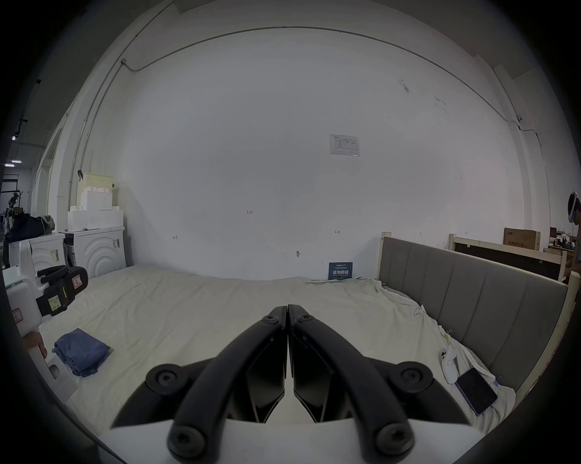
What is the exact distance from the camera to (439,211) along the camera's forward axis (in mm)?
1139

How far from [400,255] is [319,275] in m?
0.572

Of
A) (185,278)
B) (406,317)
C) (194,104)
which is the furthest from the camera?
(194,104)

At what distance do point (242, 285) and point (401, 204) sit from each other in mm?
1282

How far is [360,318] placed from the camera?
61.7 cm

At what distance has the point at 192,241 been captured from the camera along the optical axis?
1191mm

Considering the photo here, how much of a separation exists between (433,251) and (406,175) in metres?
0.831

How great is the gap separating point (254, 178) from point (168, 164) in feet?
2.667

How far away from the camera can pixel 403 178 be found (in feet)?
3.703

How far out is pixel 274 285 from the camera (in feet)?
3.360

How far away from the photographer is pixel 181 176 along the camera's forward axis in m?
1.154

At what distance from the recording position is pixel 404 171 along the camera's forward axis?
1.124 meters

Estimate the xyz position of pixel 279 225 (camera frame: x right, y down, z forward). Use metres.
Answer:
(-0.076, -0.048, 1.174)

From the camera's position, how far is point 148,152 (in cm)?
113.7

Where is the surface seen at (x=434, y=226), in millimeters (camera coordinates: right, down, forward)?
(1247, -55, 1152)

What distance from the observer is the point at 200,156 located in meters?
1.139

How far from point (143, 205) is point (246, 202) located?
1039 mm

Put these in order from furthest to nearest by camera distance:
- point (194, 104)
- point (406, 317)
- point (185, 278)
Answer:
point (194, 104)
point (185, 278)
point (406, 317)

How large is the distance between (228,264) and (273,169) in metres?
0.758

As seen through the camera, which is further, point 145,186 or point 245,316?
point 145,186

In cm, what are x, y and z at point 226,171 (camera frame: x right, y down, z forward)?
(-47.1, -44.5, 114.8)

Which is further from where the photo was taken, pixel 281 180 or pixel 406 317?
pixel 281 180

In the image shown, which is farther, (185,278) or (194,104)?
(194,104)
